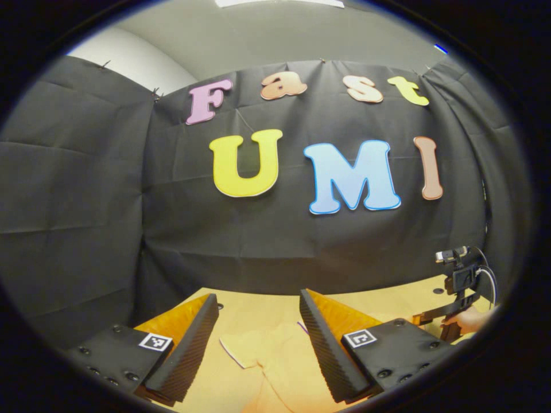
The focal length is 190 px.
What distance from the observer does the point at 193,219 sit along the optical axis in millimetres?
800

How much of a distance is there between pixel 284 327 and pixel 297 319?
0.199 ft

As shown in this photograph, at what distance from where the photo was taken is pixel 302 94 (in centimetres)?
74.3

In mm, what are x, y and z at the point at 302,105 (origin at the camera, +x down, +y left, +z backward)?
(-535, -138, -737)

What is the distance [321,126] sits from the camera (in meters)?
0.706

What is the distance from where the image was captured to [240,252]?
2.474 feet

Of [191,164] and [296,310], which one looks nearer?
[296,310]

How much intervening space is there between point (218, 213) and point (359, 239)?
0.608m

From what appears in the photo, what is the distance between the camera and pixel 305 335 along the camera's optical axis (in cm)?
39.4

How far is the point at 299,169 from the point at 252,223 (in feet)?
1.047

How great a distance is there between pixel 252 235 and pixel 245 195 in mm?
194

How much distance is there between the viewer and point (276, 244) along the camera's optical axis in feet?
2.391

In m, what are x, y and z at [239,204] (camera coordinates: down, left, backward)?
(-0.010, 0.151, -0.763)

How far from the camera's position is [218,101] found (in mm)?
844

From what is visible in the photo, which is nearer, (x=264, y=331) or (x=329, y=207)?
(x=264, y=331)

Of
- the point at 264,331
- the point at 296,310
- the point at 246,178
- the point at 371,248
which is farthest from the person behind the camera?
the point at 246,178

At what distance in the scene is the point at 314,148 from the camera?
27.76 inches
